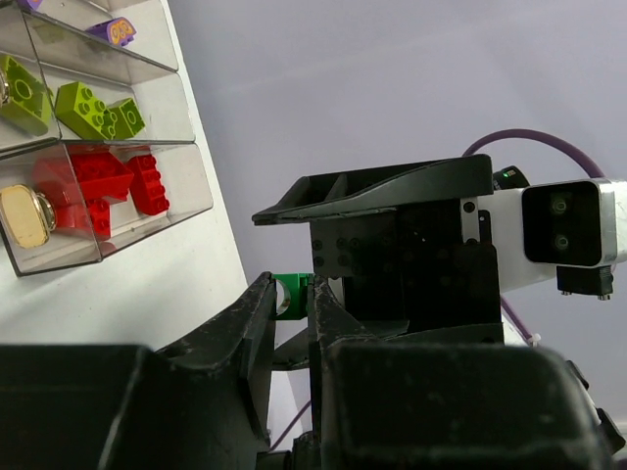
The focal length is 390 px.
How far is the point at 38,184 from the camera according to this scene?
0.24m

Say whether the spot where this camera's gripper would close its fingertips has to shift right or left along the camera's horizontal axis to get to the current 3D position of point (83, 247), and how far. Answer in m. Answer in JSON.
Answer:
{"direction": "left", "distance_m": 0.139}

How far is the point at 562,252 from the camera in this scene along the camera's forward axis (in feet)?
0.62

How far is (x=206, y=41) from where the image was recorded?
0.65m

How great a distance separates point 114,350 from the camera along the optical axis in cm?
3.4

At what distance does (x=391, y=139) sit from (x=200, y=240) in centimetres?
36.4

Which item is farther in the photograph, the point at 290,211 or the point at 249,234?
the point at 249,234

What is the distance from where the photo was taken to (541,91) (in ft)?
2.02

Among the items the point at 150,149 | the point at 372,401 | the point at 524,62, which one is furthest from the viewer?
the point at 524,62

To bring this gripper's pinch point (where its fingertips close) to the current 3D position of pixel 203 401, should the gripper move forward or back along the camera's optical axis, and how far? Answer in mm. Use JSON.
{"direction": "back", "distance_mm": 99}

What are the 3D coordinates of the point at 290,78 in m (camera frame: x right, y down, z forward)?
(-0.027, -0.272, 0.652)

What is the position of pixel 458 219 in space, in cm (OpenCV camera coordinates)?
(8.1, -1.0, 20.2)

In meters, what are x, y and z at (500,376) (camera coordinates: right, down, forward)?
(0.016, 0.012, 0.032)

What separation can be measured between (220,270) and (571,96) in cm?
62.5

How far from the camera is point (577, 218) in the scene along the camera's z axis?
0.18 meters

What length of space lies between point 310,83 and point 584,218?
548mm

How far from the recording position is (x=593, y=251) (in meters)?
0.18

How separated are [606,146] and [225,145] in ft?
2.10

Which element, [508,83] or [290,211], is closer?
[290,211]

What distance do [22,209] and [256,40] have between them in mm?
524

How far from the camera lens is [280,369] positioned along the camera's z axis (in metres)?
0.16

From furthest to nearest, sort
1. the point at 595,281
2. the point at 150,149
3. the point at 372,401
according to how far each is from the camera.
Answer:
the point at 150,149 → the point at 595,281 → the point at 372,401

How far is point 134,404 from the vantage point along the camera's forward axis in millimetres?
36

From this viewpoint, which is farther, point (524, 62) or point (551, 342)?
point (551, 342)

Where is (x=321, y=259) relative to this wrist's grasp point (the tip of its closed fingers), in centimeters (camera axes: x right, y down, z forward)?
(1.5, -0.4, 8.0)

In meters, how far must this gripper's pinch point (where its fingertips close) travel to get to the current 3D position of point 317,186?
0.09

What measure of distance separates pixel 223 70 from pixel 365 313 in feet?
1.88
